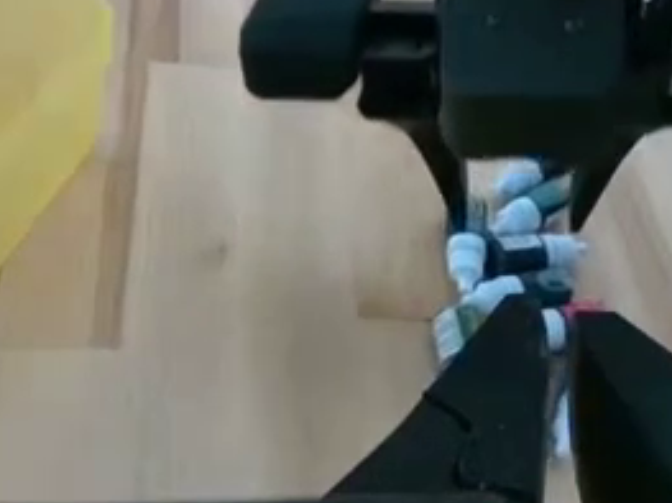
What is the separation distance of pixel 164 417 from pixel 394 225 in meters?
0.127

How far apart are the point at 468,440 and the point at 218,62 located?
373 millimetres

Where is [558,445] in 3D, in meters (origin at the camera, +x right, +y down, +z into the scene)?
(0.026, 0.023, 0.096)

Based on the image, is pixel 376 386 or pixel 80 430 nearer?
pixel 80 430

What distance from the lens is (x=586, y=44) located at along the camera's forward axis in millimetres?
201

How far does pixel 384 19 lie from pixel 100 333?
154mm

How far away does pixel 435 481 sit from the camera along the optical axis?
0.203 feet

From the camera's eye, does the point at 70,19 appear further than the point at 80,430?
Yes

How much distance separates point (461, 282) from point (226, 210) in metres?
0.104

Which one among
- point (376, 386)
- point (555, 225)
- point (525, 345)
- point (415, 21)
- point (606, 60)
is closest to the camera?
point (525, 345)

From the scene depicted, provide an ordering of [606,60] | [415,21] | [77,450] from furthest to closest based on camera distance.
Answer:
1. [77,450]
2. [415,21]
3. [606,60]

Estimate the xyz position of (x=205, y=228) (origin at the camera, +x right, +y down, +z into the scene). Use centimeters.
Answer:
(-5.2, -1.0, 35.8)

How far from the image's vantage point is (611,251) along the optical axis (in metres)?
0.384

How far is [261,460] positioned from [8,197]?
0.415 feet

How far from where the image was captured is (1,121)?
37.4 cm

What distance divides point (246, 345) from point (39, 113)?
0.110 metres

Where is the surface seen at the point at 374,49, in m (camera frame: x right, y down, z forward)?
(0.013, -0.066, 0.270)

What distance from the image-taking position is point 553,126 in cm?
20.7

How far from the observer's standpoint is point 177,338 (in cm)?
32.6

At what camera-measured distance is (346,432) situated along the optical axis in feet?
1.026

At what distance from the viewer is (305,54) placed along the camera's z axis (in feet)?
0.873

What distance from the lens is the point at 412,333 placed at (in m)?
0.342
